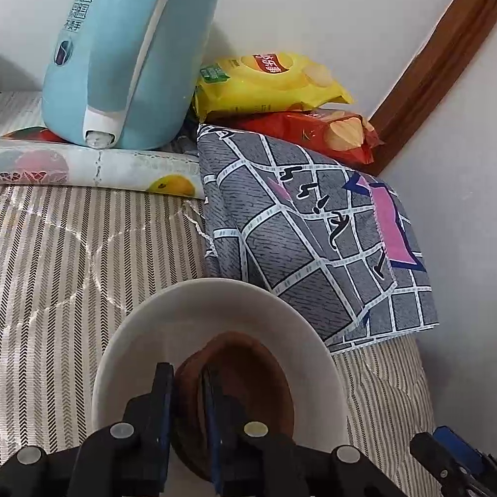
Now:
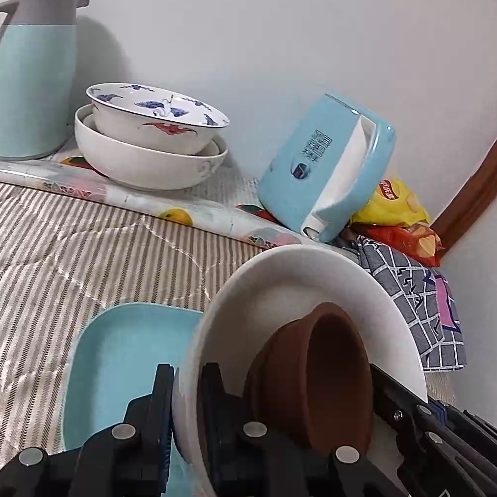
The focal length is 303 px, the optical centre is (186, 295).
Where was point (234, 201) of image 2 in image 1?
[3, 130]
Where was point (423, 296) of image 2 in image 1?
[348, 214]
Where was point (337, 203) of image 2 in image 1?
[88, 69]
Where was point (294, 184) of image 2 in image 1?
[57, 75]
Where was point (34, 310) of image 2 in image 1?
out of view
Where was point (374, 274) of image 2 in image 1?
[220, 182]
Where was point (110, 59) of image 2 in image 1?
out of view
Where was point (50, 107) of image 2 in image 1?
out of view
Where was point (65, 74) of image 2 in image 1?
out of view
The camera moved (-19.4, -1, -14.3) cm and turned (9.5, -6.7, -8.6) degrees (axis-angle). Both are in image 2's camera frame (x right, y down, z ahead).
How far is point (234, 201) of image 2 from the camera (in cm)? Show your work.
Same point in image 1: (3, 130)
Lens distortion: too large to triangulate
Depth by eye ≈ 40.9 cm
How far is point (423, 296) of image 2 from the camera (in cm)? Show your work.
Same point in image 1: (348, 214)
Lens distortion: too large to triangulate
Depth by eye ≈ 36.8 cm
